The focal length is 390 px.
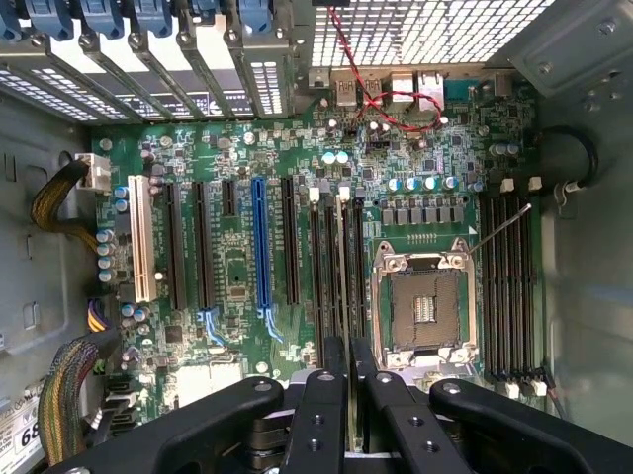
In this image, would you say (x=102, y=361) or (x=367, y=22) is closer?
(x=367, y=22)

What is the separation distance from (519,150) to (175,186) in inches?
9.92

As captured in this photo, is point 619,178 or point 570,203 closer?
point 619,178

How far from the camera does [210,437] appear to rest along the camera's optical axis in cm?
8.7

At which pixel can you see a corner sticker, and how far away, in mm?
(23,434), 207 mm

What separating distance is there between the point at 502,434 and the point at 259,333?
0.699ft

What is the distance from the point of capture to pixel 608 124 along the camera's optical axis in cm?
22.3

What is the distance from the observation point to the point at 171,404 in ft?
0.92

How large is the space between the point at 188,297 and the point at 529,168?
26.9cm

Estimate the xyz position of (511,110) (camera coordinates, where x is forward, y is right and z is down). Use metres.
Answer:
(0.288, 0.146, -0.098)

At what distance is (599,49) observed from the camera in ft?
0.61

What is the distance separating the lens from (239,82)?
0.688 ft

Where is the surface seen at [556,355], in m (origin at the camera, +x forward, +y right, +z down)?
(0.282, 0.176, 0.083)

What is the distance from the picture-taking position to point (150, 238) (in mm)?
272

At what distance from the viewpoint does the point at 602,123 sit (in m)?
0.23

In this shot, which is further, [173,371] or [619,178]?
[173,371]

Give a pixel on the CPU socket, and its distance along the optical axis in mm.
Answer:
(422, 306), 287 mm

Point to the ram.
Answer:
(346,326)

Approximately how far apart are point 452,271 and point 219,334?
0.18 metres

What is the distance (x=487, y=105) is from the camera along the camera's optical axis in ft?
0.94
